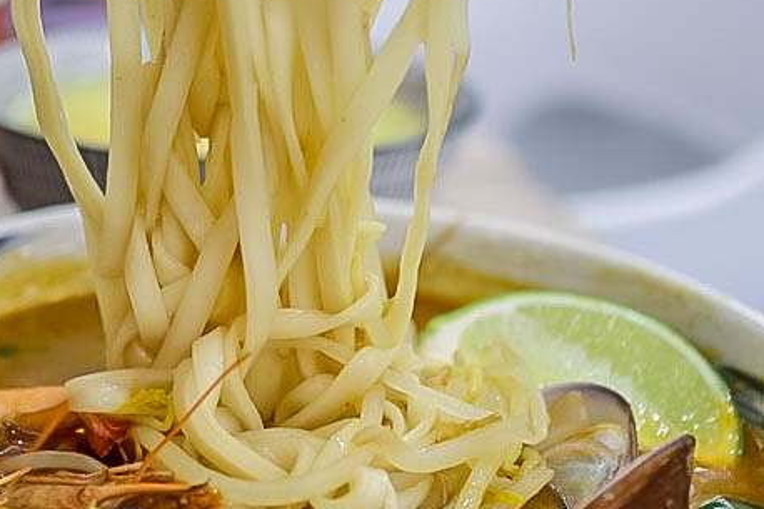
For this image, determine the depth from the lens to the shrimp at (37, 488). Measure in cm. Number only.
36.0
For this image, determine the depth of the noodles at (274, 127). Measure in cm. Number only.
37.2
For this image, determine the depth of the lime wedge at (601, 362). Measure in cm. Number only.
40.2
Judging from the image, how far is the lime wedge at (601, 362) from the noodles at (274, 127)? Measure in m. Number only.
0.080
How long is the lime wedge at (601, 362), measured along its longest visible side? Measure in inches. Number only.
2.3
